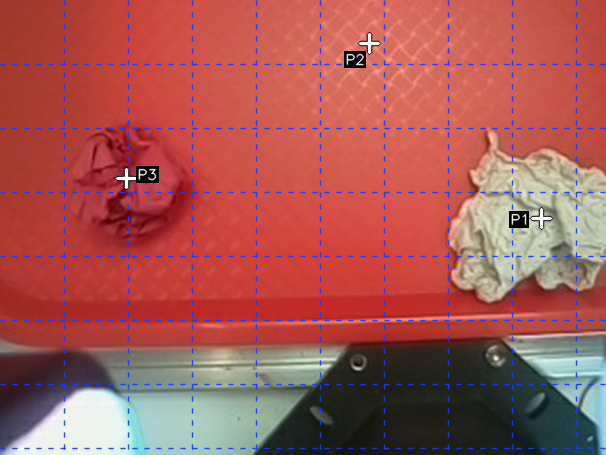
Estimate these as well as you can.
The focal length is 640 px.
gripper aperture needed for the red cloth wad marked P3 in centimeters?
roughly 5.1 centimetres

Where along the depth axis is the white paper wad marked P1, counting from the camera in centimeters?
roughly 30.0 centimetres

